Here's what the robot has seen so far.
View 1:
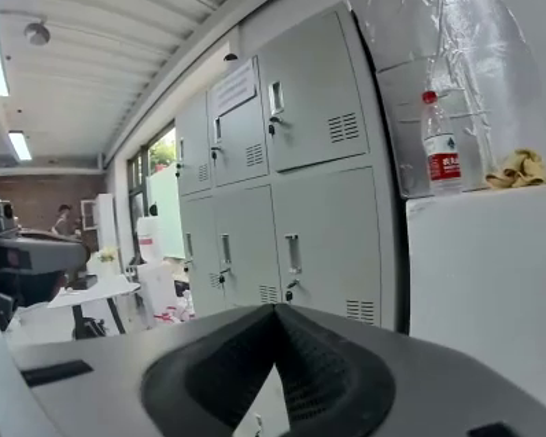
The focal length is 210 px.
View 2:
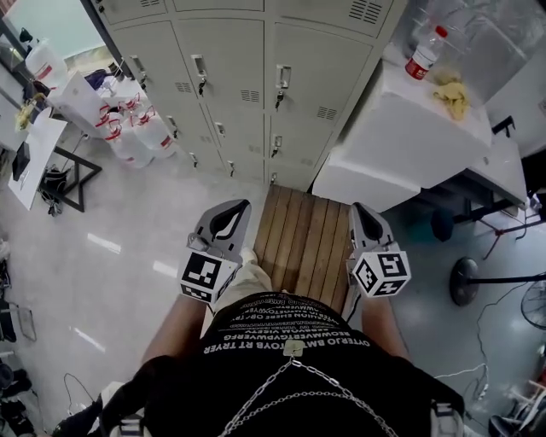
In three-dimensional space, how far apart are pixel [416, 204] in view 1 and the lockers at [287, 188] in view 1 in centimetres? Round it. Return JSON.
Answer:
{"estimate_cm": 33}
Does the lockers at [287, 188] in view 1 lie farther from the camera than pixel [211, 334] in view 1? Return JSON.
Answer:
{"estimate": true}
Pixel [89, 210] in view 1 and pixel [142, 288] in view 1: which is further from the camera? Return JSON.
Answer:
{"estimate": "pixel [89, 210] in view 1"}
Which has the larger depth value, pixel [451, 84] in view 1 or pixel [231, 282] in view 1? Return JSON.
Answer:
{"estimate": "pixel [231, 282] in view 1"}
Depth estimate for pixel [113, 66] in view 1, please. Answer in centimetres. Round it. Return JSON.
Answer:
{"estimate_cm": 151}
